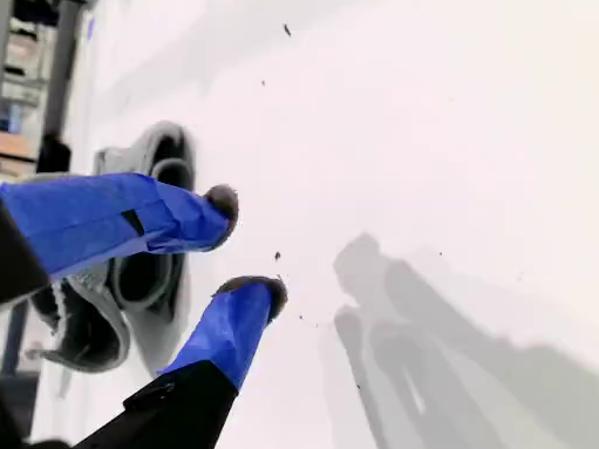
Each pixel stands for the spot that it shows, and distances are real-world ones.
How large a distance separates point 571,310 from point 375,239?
54 millimetres

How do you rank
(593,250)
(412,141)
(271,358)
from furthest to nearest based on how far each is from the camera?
1. (271,358)
2. (412,141)
3. (593,250)

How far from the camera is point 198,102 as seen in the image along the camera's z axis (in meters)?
0.261

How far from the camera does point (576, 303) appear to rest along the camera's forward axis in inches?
3.73

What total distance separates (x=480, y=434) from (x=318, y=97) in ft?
0.364

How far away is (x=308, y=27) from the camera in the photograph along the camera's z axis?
7.26 inches

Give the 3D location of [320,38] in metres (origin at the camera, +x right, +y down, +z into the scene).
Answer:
(0.007, -0.062, 0.177)

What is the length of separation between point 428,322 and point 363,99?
0.222 feet

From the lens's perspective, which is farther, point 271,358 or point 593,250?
point 271,358

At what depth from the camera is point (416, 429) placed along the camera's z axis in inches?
4.65

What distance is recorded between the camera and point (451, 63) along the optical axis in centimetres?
12.8

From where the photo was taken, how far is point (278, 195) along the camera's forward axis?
183mm

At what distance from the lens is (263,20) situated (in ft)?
0.704

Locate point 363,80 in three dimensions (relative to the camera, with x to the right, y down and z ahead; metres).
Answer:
(0.019, -0.042, 0.154)

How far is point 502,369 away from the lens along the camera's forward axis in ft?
0.341

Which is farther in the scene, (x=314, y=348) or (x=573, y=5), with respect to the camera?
(x=314, y=348)

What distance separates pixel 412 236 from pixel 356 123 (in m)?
0.042

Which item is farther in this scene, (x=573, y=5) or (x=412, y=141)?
(x=412, y=141)

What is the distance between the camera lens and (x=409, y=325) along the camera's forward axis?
0.409ft

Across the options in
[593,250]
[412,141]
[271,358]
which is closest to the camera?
[593,250]

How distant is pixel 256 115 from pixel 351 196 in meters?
0.074

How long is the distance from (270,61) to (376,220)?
94mm

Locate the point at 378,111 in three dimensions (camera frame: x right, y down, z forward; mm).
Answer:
(22, -31, 147)
